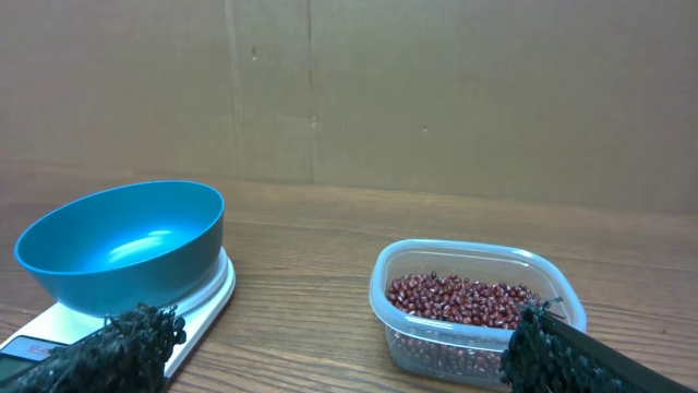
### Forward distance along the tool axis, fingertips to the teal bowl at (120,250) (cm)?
around 24.7 centimetres

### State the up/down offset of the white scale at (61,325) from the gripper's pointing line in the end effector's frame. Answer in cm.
down by 16.4 centimetres

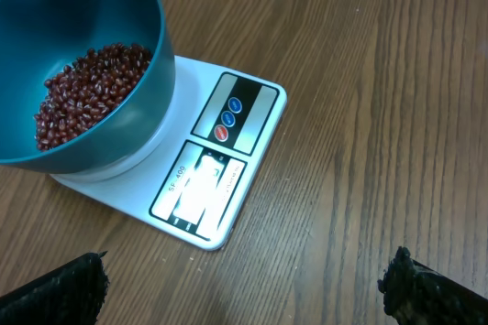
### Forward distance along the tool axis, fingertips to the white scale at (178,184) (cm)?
around 13.5 centimetres

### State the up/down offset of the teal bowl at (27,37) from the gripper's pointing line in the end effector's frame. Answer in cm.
up by 6.0 centimetres

